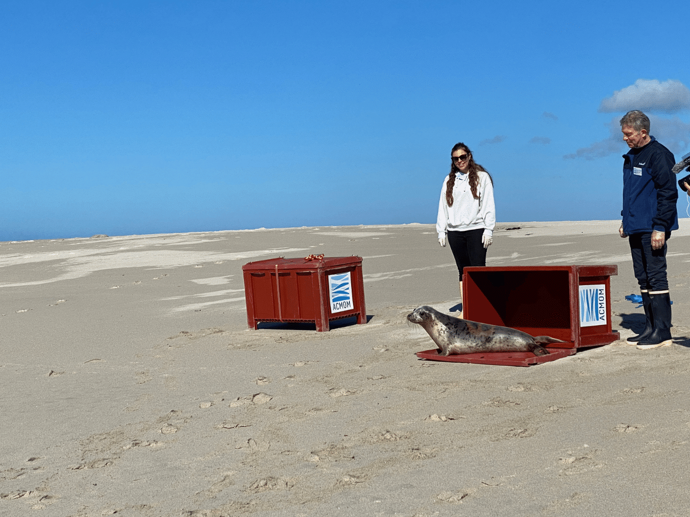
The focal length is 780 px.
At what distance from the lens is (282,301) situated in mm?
9411

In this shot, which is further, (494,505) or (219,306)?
(219,306)

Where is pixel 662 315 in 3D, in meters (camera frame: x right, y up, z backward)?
(2.75, -0.49, -6.72)

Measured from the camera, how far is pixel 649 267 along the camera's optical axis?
22.4 ft

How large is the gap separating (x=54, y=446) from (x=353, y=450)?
77.4 inches

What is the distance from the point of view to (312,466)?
14.1 feet

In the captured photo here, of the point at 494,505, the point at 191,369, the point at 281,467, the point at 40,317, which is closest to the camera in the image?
the point at 494,505

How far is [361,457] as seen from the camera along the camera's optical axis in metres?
4.39

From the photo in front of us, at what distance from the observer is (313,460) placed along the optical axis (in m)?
4.38

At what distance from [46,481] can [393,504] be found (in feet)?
6.52

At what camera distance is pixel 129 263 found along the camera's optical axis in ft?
68.8

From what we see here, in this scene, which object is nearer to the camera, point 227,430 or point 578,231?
point 227,430

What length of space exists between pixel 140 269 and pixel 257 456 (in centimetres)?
1531

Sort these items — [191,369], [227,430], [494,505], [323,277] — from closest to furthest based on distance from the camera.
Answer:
1. [494,505]
2. [227,430]
3. [191,369]
4. [323,277]

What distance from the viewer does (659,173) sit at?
6.54 metres

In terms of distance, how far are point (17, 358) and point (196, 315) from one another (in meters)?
3.11

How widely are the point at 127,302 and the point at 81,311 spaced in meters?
1.04

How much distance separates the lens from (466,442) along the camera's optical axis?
14.9ft

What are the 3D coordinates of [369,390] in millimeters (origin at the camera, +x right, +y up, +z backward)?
(186, -1021, -6032)

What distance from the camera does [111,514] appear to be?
12.3 ft

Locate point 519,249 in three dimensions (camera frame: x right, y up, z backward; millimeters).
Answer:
(4742, 252, -21112)

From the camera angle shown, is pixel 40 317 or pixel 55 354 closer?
pixel 55 354

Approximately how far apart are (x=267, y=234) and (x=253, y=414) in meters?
27.1
